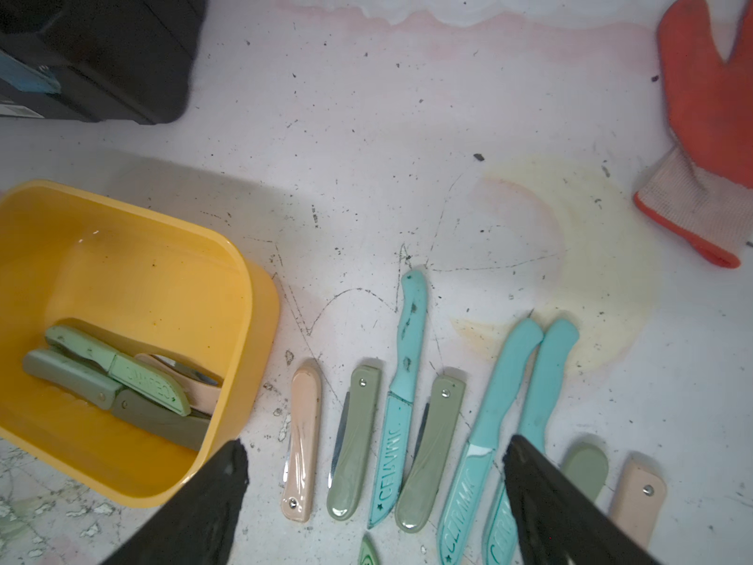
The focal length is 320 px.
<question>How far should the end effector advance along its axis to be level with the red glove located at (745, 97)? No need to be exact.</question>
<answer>Something like 17cm.</answer>
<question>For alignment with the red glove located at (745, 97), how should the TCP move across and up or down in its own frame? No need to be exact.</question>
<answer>It's 24cm to the right and 9cm up.</answer>
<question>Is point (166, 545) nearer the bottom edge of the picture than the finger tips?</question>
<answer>Yes.</answer>
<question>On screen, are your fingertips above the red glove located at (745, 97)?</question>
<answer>No.</answer>
